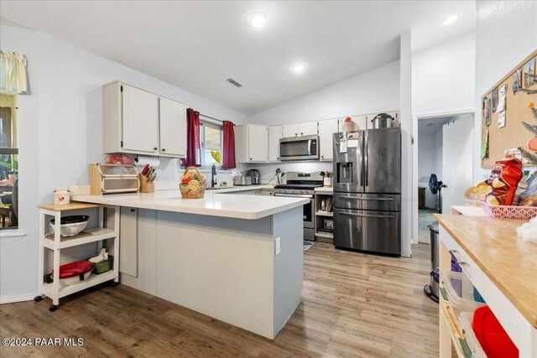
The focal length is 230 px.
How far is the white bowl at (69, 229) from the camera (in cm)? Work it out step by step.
Endpoints: (49, 225), (87, 224)
True size ≈ 34.0 cm
Size in the image = √((87 - 49)² + (225 - 224)²) = 38 px
Distance = focal length · true size / size in the image = 230 · 34.0 / 38 = 205.8 cm
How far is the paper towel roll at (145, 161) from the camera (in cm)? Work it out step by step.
Endpoints: (133, 160), (160, 162)
True size ≈ 35.2 cm
Size in the image = √((160 - 133)² + (162 - 160)²) = 27 px
Distance = focal length · true size / size in the image = 230 · 35.2 / 27 = 299.9 cm
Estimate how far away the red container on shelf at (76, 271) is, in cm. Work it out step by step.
Endpoints: (59, 272), (93, 266)
True size ≈ 32.4 cm
Size in the image = √((93 - 59)² + (272 - 266)²) = 35 px
Distance = focal length · true size / size in the image = 230 · 32.4 / 35 = 212.9 cm
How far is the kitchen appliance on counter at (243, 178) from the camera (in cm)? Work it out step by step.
Endpoints: (233, 179), (251, 179)
True size ≈ 38.0 cm
Size in the image = 251 - 233 = 18 px
Distance = focal length · true size / size in the image = 230 · 38.0 / 18 = 485.6 cm
